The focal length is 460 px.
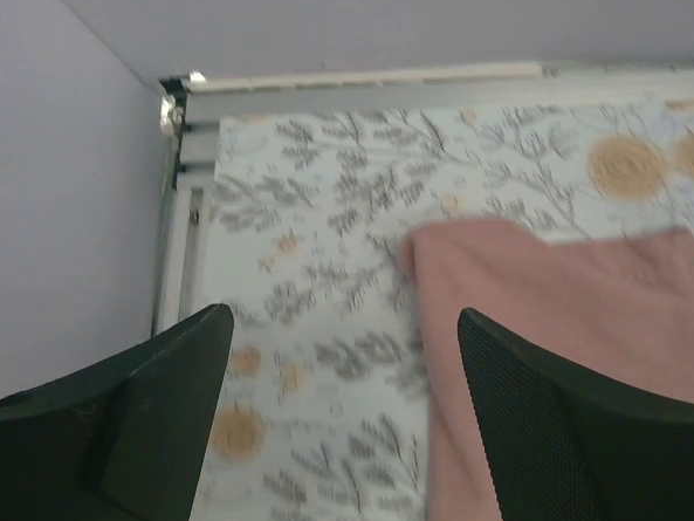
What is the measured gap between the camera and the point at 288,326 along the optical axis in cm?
25.6

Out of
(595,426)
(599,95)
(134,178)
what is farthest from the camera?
(134,178)

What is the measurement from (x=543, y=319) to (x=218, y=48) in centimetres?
24.4

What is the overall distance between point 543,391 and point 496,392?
0.03 metres

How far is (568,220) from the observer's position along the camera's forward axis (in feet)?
0.81

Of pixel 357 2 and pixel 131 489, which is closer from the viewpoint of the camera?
pixel 131 489

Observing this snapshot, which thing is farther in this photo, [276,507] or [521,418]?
[276,507]

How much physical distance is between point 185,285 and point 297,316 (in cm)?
7.7

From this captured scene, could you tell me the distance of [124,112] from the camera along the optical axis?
0.29 m

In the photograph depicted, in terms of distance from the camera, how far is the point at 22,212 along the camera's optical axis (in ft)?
0.68

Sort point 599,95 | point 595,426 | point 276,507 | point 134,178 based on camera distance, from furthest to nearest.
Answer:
point 134,178
point 599,95
point 276,507
point 595,426

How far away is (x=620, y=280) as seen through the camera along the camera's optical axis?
0.775 ft

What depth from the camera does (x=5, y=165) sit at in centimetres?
19.9

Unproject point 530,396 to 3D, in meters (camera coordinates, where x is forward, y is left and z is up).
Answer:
(0.088, -0.035, -0.026)

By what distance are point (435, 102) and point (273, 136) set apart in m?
0.10

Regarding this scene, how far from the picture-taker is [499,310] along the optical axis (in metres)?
0.24

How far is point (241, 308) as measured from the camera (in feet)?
0.86

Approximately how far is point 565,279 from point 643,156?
0.270ft

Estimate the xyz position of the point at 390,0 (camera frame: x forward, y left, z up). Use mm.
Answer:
(237, -23, 135)

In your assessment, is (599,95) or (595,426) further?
(599,95)

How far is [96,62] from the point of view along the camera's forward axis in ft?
0.86

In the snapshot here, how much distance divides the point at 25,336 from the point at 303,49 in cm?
21.4

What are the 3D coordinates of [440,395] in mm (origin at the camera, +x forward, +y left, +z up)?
(235, -48, -69)
